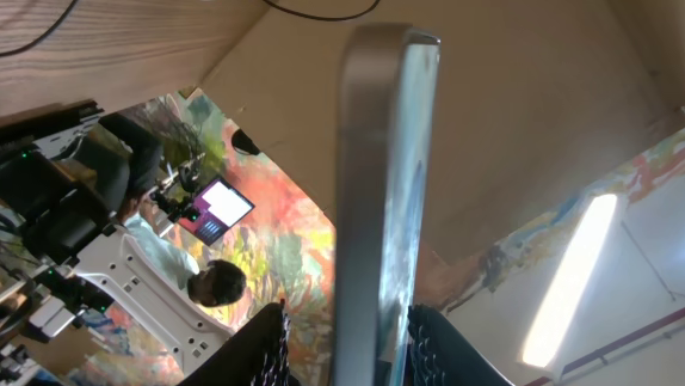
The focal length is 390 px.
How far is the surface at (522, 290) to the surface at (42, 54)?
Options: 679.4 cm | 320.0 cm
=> 320.0 cm
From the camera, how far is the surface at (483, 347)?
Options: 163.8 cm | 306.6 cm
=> 306.6 cm
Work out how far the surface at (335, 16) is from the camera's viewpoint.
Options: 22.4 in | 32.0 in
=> 32.0 in
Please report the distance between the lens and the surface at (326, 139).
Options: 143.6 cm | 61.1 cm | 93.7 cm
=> 93.7 cm
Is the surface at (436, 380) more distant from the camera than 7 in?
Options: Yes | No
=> No
